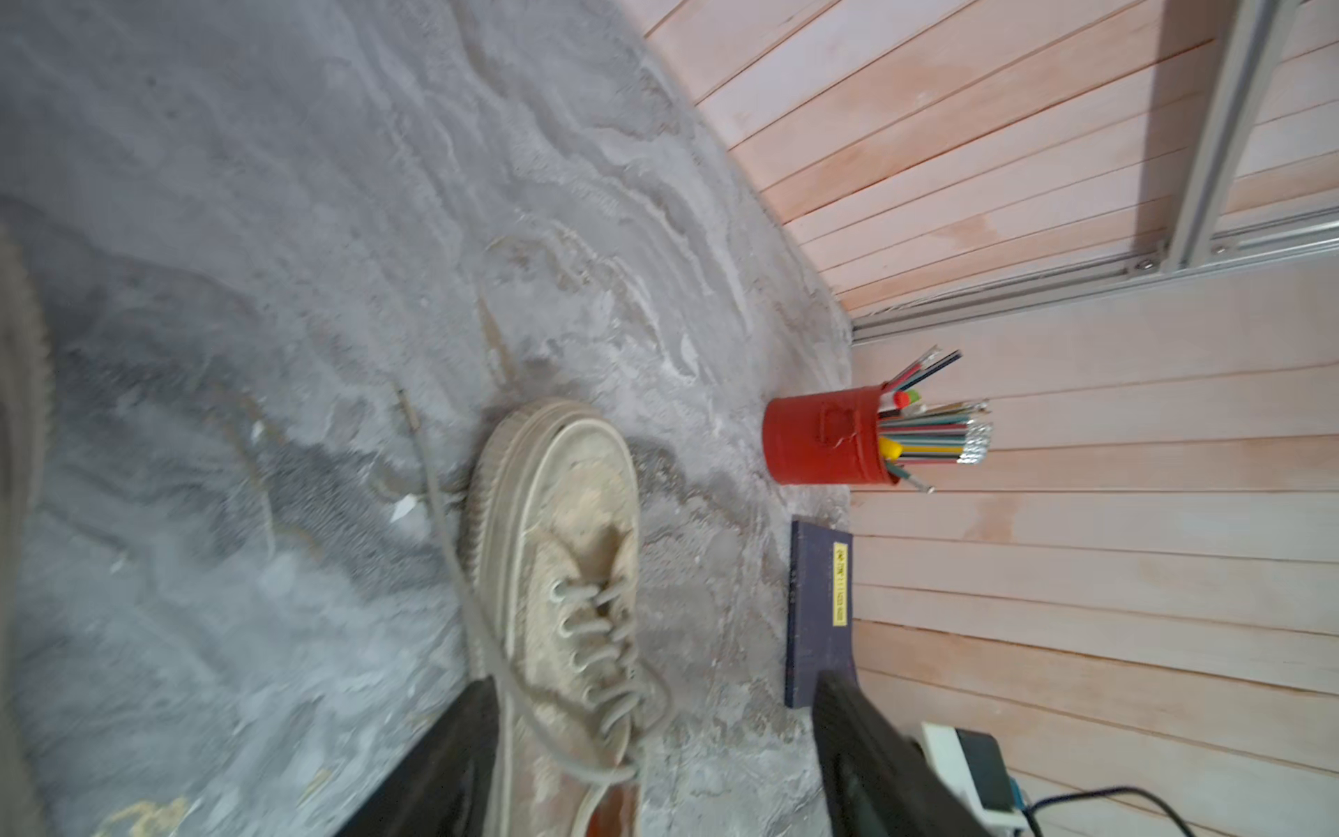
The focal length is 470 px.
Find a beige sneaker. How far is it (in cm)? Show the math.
Location: (551, 536)
Edge pixels: (469, 628), (633, 612)
Span in pixels = √((633 - 469)² + (628 - 612)²) = 165 px
Physical span ≈ 7.9 cm
Distance = focal length × physical span / span in pixels = 470 × 7.9 / 165 = 22.5 cm
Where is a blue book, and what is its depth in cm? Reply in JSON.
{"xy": [820, 617], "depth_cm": 52.7}
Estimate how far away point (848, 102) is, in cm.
45.1
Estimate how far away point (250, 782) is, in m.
0.171
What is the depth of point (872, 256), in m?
0.647
